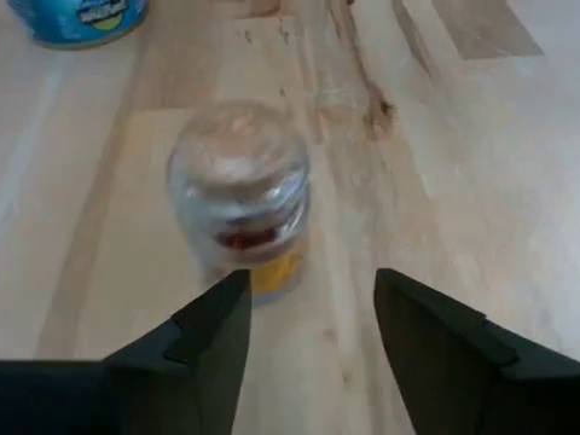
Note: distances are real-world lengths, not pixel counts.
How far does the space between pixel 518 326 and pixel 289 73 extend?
15.8 cm

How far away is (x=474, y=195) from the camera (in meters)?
0.162

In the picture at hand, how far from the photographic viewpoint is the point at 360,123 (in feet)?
0.613

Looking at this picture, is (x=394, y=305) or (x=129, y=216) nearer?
(x=394, y=305)

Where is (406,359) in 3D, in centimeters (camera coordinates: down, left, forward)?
(3.1, -2.5, 8.6)

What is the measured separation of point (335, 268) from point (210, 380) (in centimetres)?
8.1

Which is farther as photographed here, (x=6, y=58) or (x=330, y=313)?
(x=6, y=58)

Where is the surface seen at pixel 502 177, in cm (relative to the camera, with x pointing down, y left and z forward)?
(-1.7, -8.8, 16.7)

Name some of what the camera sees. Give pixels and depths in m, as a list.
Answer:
- jar [242, 195]: 0.091 m

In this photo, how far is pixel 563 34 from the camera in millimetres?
230

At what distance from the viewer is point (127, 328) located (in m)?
0.129

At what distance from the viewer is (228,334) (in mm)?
80

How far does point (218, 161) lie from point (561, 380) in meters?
0.073

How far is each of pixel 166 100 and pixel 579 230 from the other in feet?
0.623

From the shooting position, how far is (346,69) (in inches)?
8.35

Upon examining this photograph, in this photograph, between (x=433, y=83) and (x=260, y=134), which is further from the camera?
(x=433, y=83)

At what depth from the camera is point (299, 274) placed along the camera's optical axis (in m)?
0.140

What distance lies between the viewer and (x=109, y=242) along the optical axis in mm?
148
